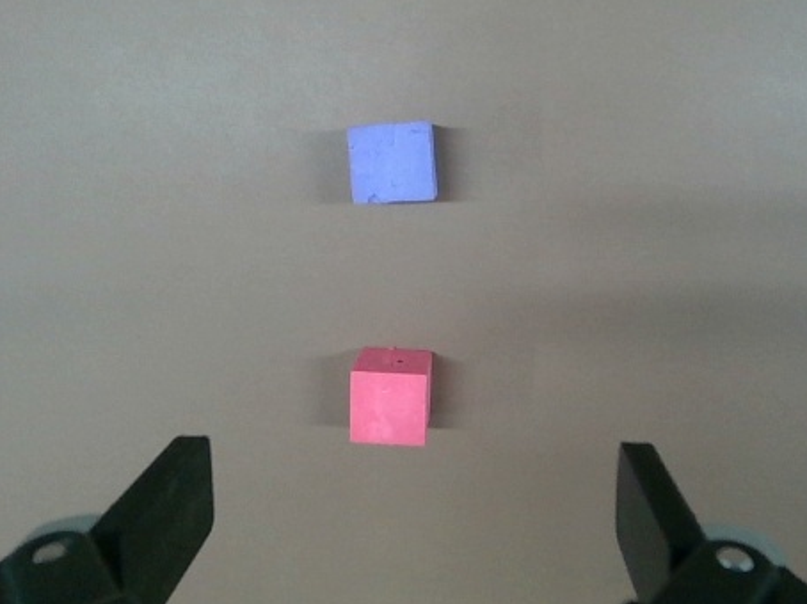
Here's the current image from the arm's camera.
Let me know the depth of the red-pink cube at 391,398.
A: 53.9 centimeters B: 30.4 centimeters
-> A: 53.9 centimeters
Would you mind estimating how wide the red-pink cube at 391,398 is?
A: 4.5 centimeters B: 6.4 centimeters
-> B: 6.4 centimeters
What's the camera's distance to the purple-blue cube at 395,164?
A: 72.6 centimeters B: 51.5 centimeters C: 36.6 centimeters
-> B: 51.5 centimeters
